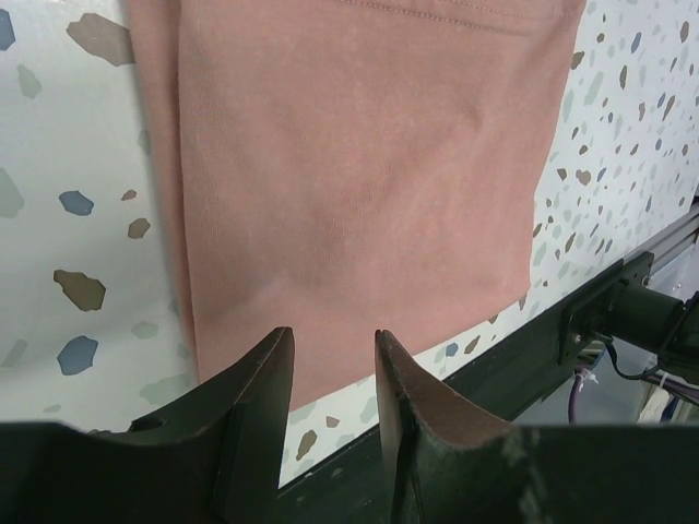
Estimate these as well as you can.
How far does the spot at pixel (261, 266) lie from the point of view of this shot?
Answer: 177 millimeters
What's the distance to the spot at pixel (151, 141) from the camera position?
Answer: 144 millimeters
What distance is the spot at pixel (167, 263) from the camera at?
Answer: 163 millimeters
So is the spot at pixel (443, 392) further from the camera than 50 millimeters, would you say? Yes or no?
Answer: Yes
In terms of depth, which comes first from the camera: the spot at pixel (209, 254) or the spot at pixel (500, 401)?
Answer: The spot at pixel (209, 254)
